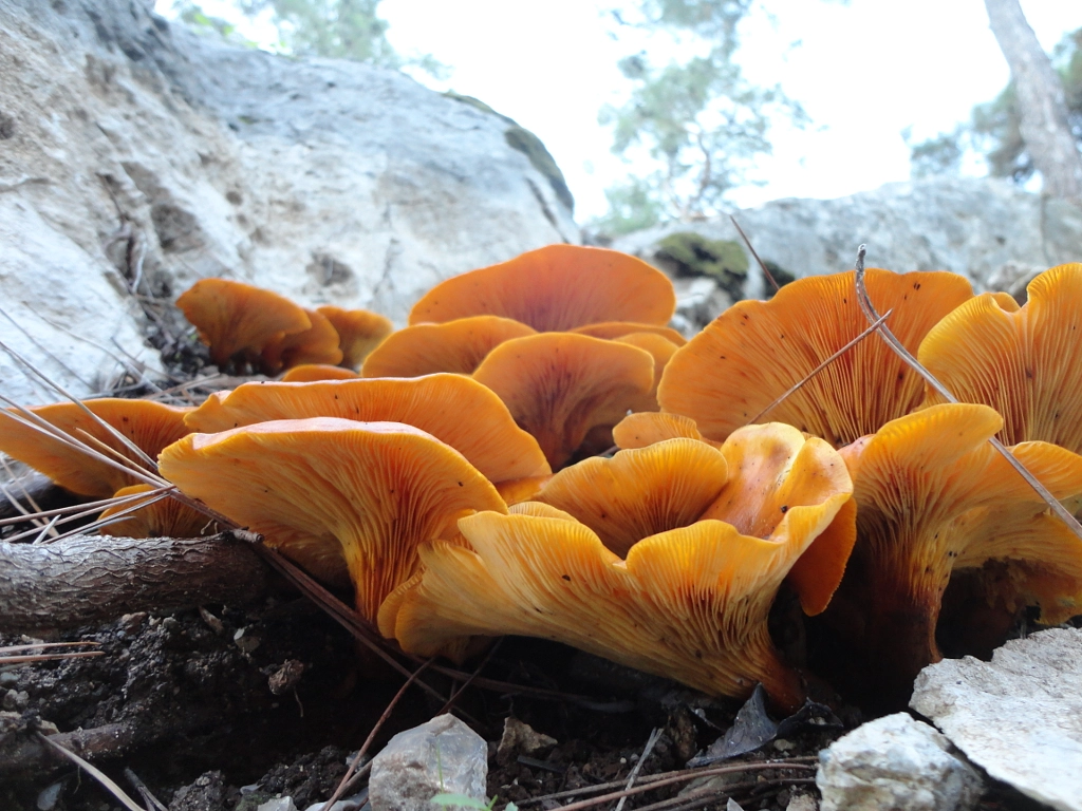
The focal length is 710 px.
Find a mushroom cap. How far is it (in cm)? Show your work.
Pixel: (633, 595)
Edge pixels: (387, 604), (835, 516)
Apparent span = sqrt((835 - 387)^2 + (604 - 516)^2) = 457 px
Actual span: about 9.5 cm
Distance = focal length * actual span / apparent span = 710 * 9.5 / 457 = 14.8 cm
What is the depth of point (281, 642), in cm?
17.7
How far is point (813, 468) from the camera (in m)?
0.143
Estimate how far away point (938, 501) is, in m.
0.154
